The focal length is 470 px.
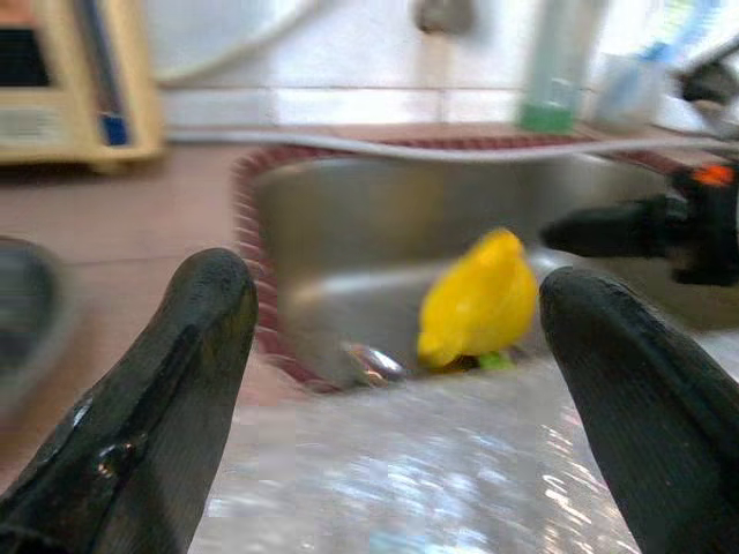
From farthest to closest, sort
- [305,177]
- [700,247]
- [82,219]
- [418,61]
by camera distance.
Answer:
1. [418,61]
2. [305,177]
3. [82,219]
4. [700,247]

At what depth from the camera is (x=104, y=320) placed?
204mm

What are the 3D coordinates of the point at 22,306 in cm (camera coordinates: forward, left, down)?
(18.7, 14.3, 1.2)

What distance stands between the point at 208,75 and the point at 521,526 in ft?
1.520

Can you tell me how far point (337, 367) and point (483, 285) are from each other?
0.146 metres

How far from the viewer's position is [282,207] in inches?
16.21

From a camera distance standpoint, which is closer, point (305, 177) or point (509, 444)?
point (509, 444)

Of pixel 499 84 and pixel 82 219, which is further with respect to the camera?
pixel 499 84

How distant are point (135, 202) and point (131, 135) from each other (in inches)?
1.76

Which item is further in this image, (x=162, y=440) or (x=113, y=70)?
(x=113, y=70)

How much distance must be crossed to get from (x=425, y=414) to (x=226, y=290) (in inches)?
2.39

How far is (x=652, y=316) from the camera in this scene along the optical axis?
0.253 ft

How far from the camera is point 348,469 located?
105 millimetres

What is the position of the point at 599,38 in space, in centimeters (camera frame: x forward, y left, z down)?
(55.2, -27.0, -28.6)

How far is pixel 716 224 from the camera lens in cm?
21.8

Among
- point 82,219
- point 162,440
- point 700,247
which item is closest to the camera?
point 162,440

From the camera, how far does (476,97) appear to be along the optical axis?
21.28 inches

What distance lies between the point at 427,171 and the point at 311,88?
0.492 ft

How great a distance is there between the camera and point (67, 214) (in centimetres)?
28.7

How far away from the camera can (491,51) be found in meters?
0.519

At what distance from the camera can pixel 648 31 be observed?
0.531 m

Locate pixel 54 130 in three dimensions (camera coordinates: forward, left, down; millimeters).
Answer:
(288, 200, -92)

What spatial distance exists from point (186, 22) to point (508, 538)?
1.549 ft
